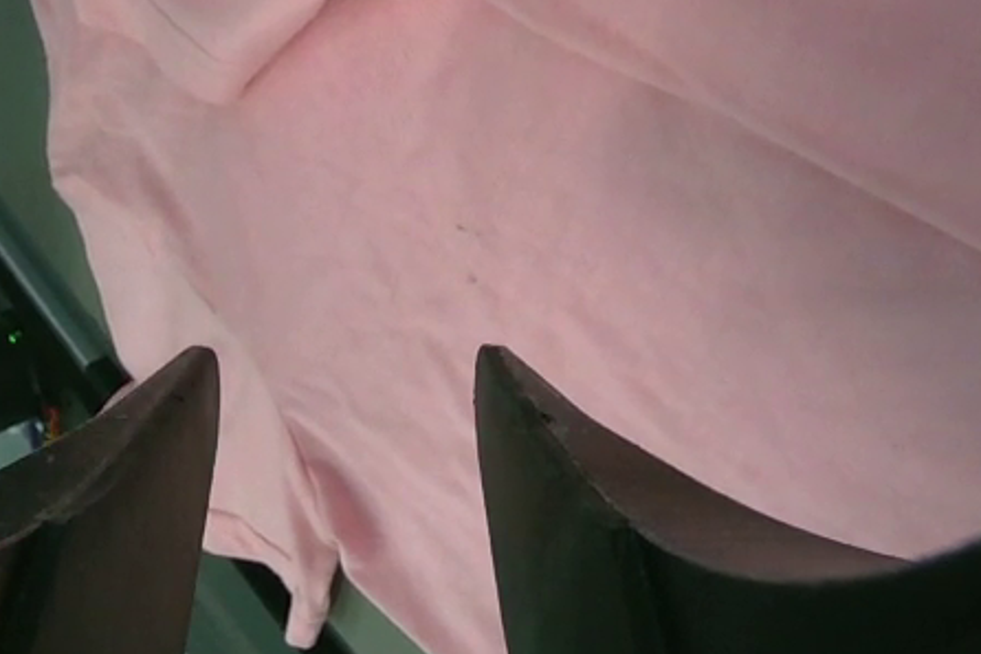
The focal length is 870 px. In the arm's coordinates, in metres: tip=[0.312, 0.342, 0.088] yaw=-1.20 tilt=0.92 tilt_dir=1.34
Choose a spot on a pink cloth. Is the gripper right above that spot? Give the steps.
Pink cloth: at (654, 150)
Going straight down, the gripper lands at: (577, 251)
Offset right in the picture ~ 0.016 m
Offset up in the picture ~ 0.028 m
Picture right, in the arm's axes = (cos(yaw), sin(yaw)) = (cos(-1.20), sin(-1.20)) = (0.362, -0.932)
Picture up, in the arm's axes = (-sin(yaw), cos(yaw)) = (0.932, 0.362)
Move = offset right * picture right + offset up * picture up = 0.016 * (0.362, -0.932) + 0.028 * (0.932, 0.362) = (0.032, -0.005) m
Goal = tip + move = (0.312, 0.342) + (0.032, -0.005) = (0.344, 0.337) m
Distance to move = sqrt(0.032**2 + (-0.005)**2) = 0.032 m
Lined up (within 0.02 m)? 0.032 >= 0.02, so no
